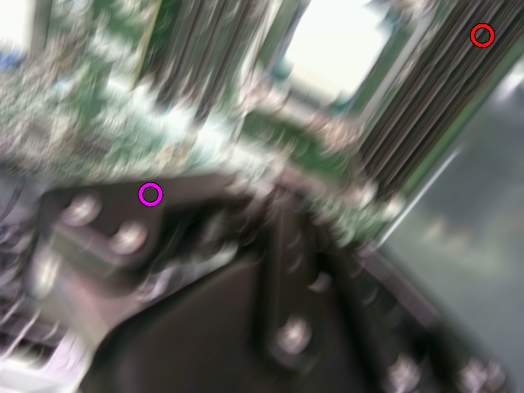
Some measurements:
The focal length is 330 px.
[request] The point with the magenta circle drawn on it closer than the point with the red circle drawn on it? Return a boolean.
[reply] True
